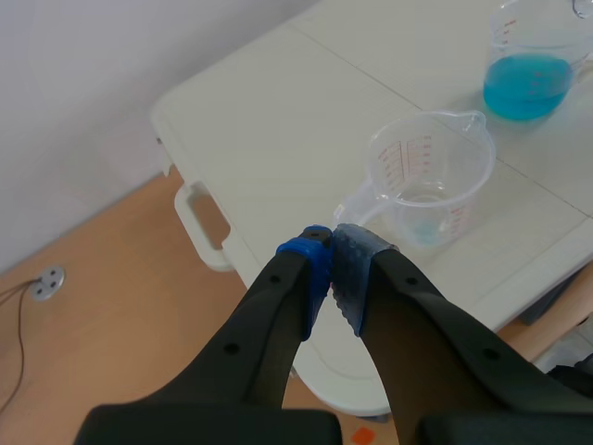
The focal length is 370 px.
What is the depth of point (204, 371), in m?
0.064
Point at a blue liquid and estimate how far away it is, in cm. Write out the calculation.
Pixel: (525, 85)
Edges: (528, 54), (528, 119)
Size in pixels = 119 - 54 = 65 px
Real size ≈ 6.2 cm
Distance from the camera = focal length × real size / size in pixels = 370 × 6.2 / 65 = 35.3 cm
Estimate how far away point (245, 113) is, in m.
0.489
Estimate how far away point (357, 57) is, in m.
0.495
